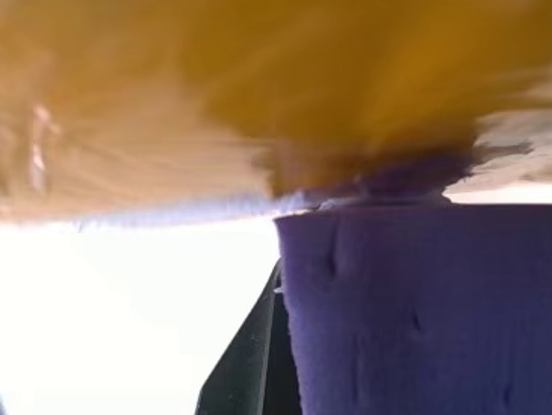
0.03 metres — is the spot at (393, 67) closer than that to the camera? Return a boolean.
false
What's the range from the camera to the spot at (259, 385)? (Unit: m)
0.062
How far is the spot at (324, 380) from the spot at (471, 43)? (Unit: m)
0.036
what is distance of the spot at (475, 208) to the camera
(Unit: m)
0.052
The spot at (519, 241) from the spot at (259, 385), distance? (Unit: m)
0.030
